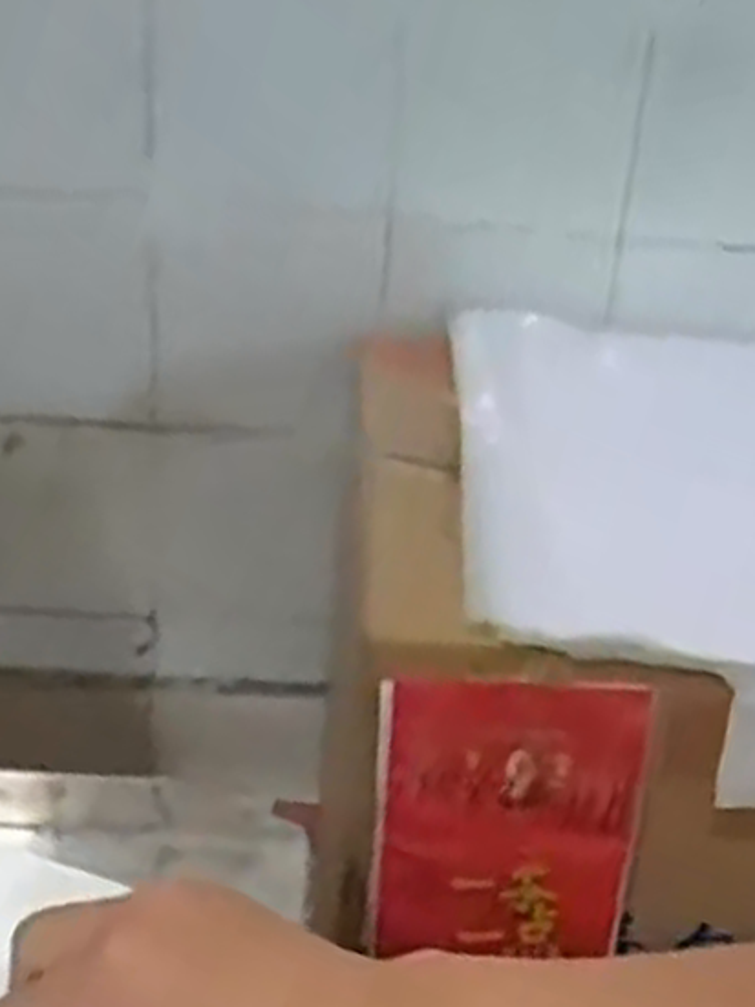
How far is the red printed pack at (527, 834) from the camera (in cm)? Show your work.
Edge pixels: (375, 813), (640, 813)
Actual span ≈ 12.7 cm
Apparent span = 640 - 375 = 265 px
Focal length ≈ 1390 px
Distance = focal length * actual span / apparent span = 1390 * 12.7 / 265 = 66.6 cm
